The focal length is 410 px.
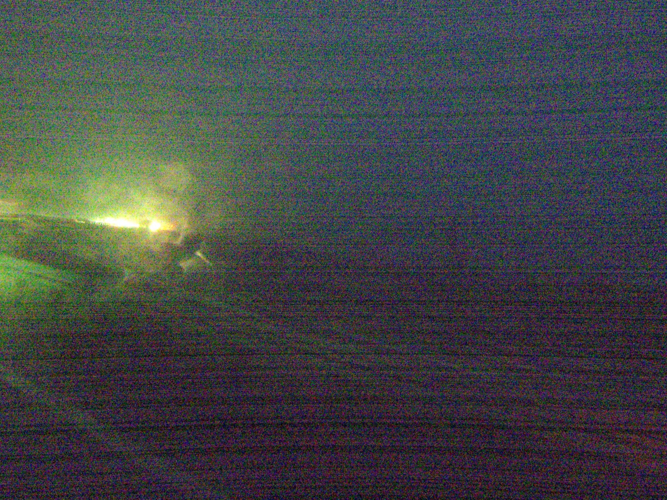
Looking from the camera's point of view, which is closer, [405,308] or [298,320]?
[298,320]

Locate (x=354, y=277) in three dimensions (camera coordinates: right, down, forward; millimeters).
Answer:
(2414, 2944, 44847)

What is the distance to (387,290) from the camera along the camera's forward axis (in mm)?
33042

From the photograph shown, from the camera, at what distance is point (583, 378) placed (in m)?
9.79

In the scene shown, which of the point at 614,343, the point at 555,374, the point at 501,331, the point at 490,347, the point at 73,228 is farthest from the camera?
the point at 73,228

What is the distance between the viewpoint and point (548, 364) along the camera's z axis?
10987 mm

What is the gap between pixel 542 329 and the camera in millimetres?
22650

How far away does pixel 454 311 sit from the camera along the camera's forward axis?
24.3 meters

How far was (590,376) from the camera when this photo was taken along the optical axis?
10.1m

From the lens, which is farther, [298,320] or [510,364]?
[298,320]

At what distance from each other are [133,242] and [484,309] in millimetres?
23861

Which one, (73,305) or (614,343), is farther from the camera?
(614,343)

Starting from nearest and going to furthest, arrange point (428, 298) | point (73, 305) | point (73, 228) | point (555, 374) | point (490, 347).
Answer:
point (73, 305)
point (555, 374)
point (490, 347)
point (428, 298)
point (73, 228)

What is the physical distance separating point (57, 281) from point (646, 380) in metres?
15.1

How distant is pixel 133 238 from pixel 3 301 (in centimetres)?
376

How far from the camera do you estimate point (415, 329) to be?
13539 mm

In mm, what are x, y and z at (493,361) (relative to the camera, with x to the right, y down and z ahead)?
(4041, 2703, 10167)

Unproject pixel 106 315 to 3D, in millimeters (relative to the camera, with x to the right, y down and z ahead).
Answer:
(-3707, 1037, 6865)

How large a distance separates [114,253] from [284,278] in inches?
408

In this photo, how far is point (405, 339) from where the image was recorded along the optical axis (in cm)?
1135

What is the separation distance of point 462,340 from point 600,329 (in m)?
18.6

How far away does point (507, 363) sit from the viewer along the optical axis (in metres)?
10.0

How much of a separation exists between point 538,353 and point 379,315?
5666mm
